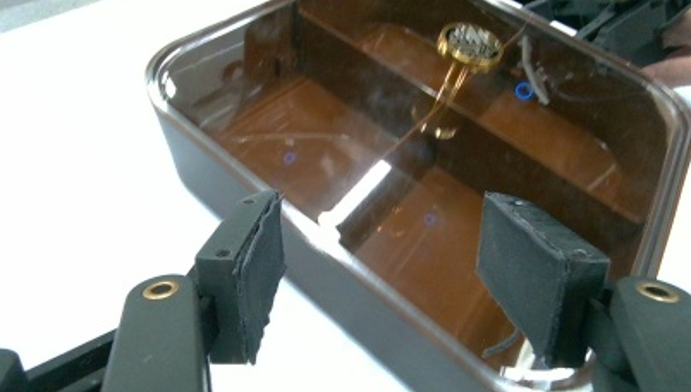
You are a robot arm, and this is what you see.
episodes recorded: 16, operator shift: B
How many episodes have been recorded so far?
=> 16 episodes
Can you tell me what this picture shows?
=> Two dark gripper fingers reach toward a brown compartmented box with a clear lid and a round gold-coloured knob, set on a white surface.
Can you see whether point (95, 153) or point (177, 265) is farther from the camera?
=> Point (95, 153).
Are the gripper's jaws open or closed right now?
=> The gripper is open, with a wide gap between its two jaws.
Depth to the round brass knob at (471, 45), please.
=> ~19cm.
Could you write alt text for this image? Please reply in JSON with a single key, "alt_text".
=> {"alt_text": "Black robot gripper fingers in front of a brown divided box with a transparent lid and a gold-coloured knob"}
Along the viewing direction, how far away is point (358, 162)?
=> ~25cm.
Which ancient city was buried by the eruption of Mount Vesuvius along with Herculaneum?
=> Pompeii
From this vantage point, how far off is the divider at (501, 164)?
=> ~22cm.
